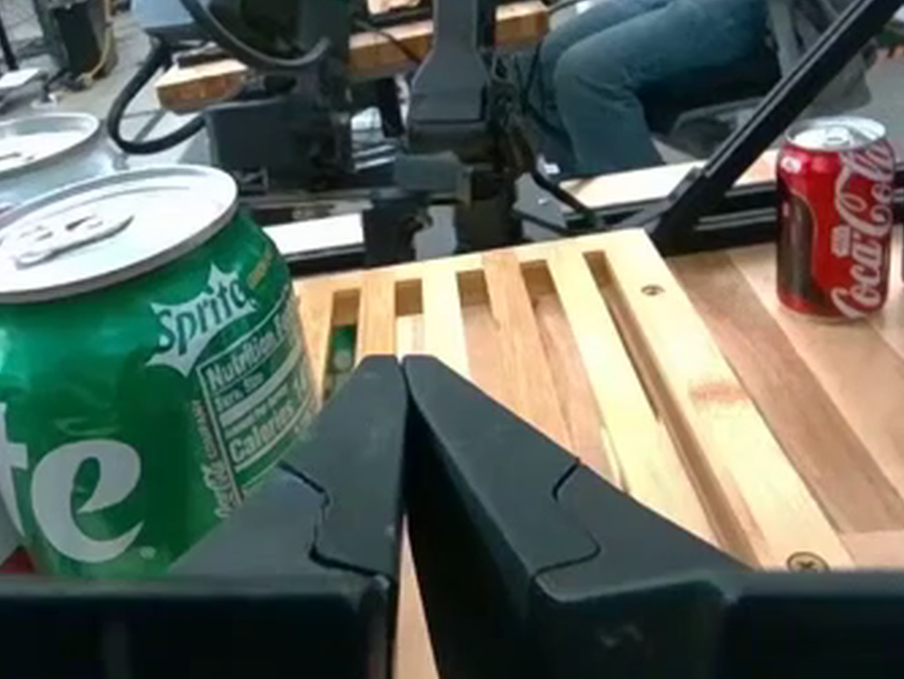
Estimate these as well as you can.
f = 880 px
If this photo is mirrored horizontally, which side of the red Coca-Cola can seen at column 840, row 158 will the green can seen at column 131, row 358 be on, left or right? right
If I crop a thin strip at a time from the left side, which of the green can seen at column 131, row 358 or the red Coca-Cola can seen at column 840, row 158 stays in the picture longer? the red Coca-Cola can
In image coordinates where y increases downward, which object has the bigger y value: the green can seen at column 131, row 358 or the red Coca-Cola can seen at column 840, row 158? the green can
